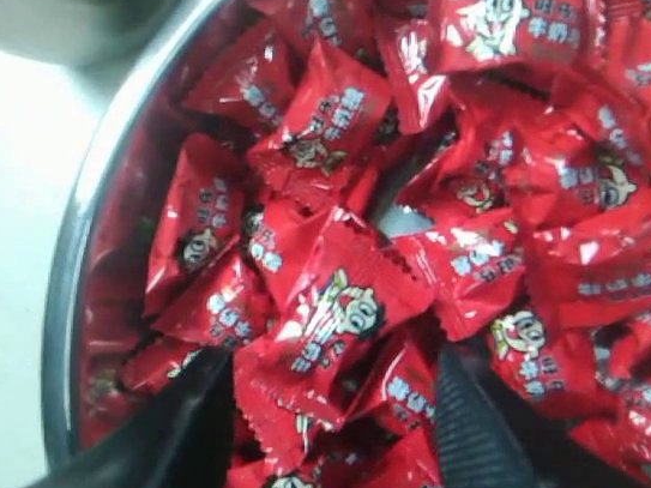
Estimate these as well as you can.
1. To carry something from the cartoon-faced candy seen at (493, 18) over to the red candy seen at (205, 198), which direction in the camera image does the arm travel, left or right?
left
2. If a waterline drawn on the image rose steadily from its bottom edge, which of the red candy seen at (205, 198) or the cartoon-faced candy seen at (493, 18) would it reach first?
the red candy
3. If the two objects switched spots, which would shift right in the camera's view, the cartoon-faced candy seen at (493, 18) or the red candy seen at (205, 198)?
the red candy
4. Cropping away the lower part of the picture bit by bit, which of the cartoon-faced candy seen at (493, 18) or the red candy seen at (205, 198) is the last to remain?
the cartoon-faced candy
